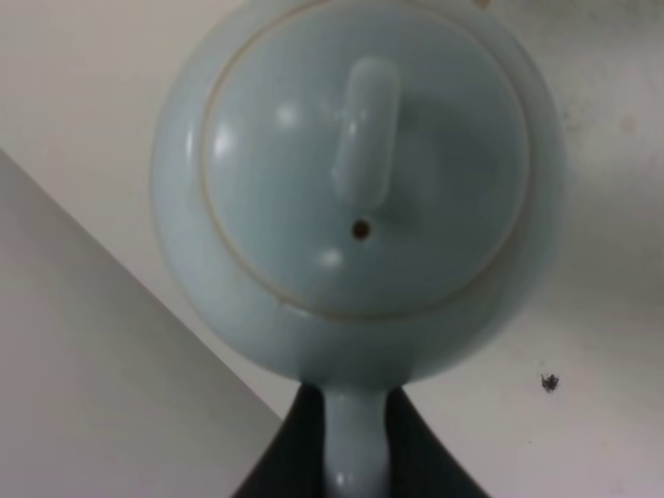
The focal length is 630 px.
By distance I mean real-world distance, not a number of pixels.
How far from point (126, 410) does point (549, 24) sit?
352 mm

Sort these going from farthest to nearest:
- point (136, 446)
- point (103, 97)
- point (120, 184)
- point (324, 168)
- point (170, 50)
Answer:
point (136, 446), point (120, 184), point (103, 97), point (170, 50), point (324, 168)

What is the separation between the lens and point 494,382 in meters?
0.278

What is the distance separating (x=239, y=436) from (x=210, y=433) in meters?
0.020

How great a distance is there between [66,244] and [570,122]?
0.350 metres

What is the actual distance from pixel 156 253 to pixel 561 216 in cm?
25.4

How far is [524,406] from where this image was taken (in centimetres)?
27.6

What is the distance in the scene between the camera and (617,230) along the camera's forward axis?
0.204 metres

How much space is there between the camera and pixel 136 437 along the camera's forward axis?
0.412 m

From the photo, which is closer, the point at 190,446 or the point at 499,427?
the point at 499,427

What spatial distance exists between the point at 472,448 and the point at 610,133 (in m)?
0.185

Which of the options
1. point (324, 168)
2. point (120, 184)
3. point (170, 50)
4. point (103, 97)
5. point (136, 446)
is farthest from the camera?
point (136, 446)

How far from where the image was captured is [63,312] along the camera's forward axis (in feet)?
1.386

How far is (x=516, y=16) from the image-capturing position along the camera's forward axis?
0.181 meters

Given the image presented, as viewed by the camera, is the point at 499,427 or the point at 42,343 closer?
the point at 499,427

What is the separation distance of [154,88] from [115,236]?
135 millimetres

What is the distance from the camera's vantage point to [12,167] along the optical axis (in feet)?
1.376

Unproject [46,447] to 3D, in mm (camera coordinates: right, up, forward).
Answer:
(-180, -121, 393)

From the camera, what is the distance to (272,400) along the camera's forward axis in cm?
39.9

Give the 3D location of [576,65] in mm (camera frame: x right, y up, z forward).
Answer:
(68, 53, 180)

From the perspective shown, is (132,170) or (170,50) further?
(132,170)

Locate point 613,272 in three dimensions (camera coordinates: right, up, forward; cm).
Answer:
(9.3, -0.7, 21.3)

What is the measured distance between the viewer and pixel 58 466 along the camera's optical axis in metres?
0.392
